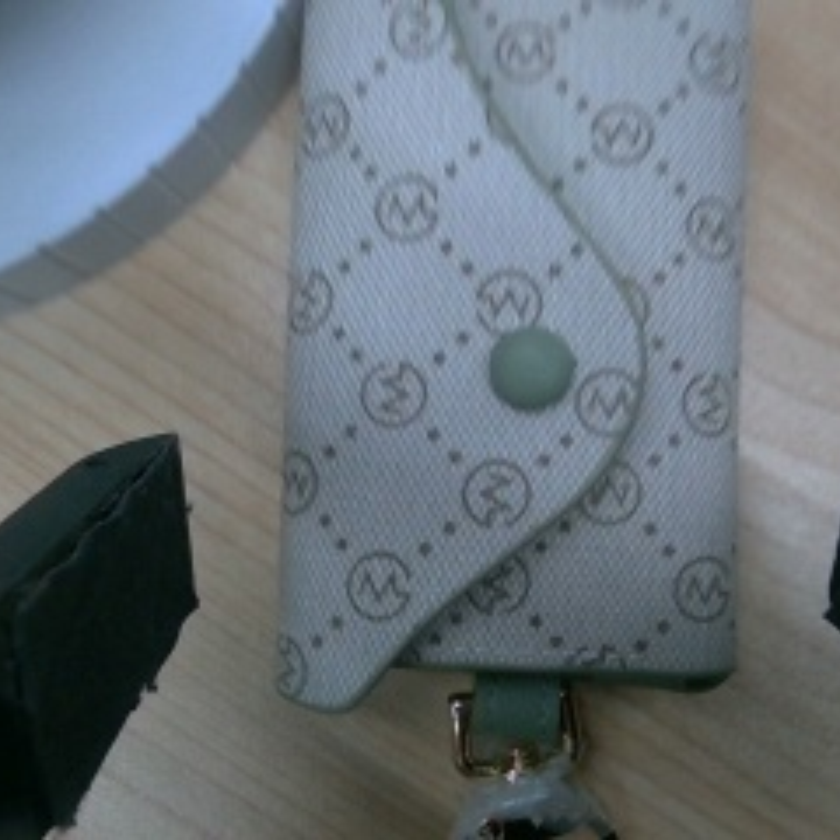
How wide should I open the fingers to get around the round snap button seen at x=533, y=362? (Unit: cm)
1.0 cm
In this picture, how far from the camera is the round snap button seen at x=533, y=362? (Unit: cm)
9.5 cm
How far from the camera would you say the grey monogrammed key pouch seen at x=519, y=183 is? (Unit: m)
0.096 m
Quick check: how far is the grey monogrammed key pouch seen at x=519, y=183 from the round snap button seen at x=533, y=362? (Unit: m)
0.023 m
